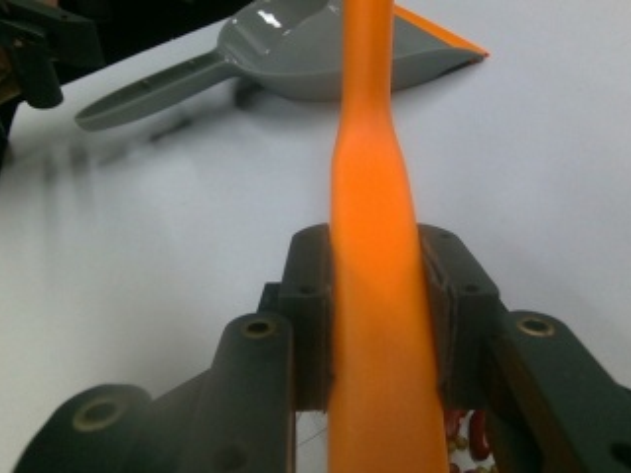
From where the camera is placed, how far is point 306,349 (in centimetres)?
7.6

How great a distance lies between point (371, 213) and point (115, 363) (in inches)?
6.19

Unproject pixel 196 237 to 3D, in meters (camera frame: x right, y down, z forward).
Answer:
(-0.064, 0.000, 0.234)

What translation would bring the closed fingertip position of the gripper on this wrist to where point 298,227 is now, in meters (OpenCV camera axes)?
(-0.022, -0.011, 0.106)

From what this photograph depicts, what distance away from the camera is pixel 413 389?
0.075 m

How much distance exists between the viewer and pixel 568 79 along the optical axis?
0.234 meters

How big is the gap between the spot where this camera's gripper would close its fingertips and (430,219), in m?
0.095

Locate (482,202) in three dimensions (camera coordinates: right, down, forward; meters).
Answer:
(0.077, -0.016, 0.195)

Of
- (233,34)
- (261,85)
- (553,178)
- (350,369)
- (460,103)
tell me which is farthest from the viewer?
(233,34)

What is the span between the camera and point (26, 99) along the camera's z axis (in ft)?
0.983

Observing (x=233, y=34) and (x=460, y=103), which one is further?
(x=233, y=34)

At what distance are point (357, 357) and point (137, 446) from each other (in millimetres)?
39

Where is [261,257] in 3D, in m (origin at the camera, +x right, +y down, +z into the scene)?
(-0.026, 0.010, 0.211)

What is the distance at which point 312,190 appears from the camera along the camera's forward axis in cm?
23.3

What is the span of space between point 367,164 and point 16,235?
0.279 metres

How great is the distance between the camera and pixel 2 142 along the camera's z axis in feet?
1.217

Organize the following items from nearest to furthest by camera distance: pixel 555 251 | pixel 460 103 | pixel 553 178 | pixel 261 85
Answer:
1. pixel 555 251
2. pixel 553 178
3. pixel 460 103
4. pixel 261 85

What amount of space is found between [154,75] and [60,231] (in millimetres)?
118

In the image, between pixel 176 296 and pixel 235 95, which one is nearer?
pixel 176 296

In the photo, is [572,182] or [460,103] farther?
[460,103]

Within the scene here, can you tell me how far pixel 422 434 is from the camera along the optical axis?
7.1cm

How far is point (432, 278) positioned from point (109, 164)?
28.8cm

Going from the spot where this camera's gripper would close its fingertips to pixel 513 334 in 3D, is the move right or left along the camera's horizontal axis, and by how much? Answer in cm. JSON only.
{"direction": "right", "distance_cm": 1.7}

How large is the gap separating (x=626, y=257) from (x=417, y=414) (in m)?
0.135

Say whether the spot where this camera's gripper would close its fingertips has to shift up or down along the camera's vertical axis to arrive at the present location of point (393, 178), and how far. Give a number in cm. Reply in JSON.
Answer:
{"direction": "up", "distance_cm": 1.9}

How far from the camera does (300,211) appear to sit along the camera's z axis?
0.736 ft

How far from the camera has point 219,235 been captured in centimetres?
23.0
